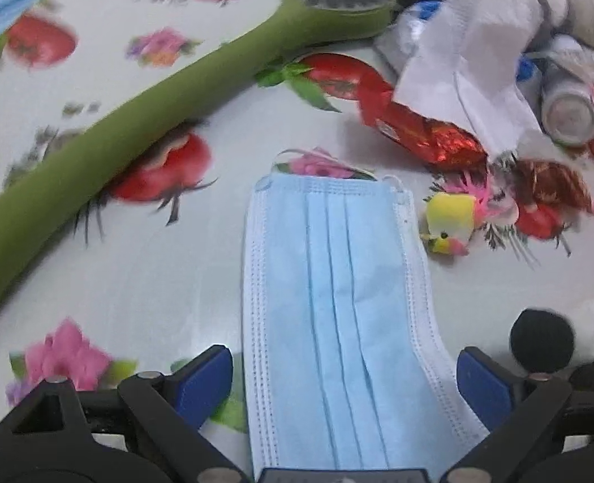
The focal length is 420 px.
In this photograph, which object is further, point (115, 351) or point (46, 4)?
point (46, 4)

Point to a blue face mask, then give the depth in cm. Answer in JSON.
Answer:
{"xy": [336, 307], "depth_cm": 19.3}

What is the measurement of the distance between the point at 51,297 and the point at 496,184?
0.932 ft

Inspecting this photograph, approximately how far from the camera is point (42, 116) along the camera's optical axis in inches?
9.12

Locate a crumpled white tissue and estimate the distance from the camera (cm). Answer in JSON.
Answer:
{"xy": [477, 52], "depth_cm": 29.9}

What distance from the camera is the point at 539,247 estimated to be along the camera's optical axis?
0.247m

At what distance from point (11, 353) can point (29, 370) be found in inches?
0.50

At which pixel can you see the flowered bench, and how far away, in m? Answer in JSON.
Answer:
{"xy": [132, 296], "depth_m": 0.178}

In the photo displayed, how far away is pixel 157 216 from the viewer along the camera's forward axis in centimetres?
20.6

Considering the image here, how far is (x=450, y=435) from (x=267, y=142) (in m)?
0.191

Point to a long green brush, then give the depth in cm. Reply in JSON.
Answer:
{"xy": [81, 171], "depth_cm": 18.8}

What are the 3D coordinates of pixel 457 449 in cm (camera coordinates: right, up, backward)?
(6.7, -9.0, -15.8)

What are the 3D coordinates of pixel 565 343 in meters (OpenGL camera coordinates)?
(0.113, -0.044, -0.150)

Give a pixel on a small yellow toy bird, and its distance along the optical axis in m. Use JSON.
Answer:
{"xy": [452, 225], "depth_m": 0.216}

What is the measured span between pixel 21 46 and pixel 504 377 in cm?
35.9

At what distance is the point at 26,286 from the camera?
0.554ft

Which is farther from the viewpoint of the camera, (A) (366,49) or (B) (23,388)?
(A) (366,49)

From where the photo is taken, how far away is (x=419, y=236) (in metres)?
0.230

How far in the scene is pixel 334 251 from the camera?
0.212 metres

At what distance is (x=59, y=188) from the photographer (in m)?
0.179

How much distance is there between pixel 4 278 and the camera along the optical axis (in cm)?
15.7
